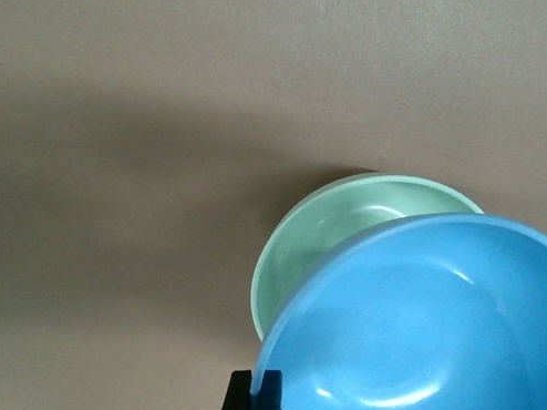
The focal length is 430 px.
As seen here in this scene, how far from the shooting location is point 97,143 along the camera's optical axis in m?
0.246

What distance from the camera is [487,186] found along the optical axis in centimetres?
25.2

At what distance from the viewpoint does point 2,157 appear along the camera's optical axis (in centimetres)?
24.8

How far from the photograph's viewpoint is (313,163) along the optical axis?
25.0cm

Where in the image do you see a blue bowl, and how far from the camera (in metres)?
(446,350), 0.184 metres

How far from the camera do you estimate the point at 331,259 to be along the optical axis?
14.0 cm

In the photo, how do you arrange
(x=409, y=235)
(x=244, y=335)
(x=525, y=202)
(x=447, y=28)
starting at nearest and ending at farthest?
(x=409, y=235) < (x=447, y=28) < (x=525, y=202) < (x=244, y=335)

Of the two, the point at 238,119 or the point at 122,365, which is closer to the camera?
the point at 238,119

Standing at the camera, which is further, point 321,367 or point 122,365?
point 122,365

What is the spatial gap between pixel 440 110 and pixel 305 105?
7.5 cm

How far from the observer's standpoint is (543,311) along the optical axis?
161 millimetres

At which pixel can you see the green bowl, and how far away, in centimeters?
(329,234), 24.4 centimeters

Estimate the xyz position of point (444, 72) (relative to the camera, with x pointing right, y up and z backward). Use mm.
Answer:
(92, 71, -231)

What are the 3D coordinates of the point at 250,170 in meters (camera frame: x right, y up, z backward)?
(-0.013, 0.020, -0.252)

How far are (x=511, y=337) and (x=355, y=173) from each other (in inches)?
4.66

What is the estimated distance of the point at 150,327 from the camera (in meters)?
0.288

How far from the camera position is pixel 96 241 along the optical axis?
266 mm

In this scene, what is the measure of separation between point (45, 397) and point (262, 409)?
255 millimetres

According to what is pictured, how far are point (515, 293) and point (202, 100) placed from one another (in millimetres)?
179
